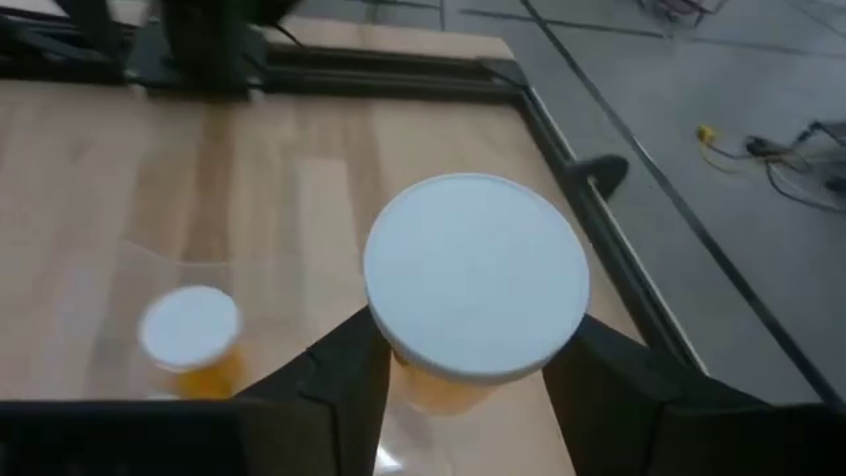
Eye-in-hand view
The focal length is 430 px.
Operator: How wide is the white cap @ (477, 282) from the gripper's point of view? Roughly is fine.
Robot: 0.04 m
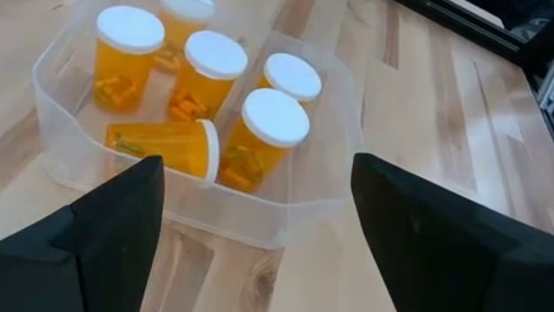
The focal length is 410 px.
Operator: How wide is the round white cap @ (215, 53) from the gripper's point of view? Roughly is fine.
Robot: 0.04 m
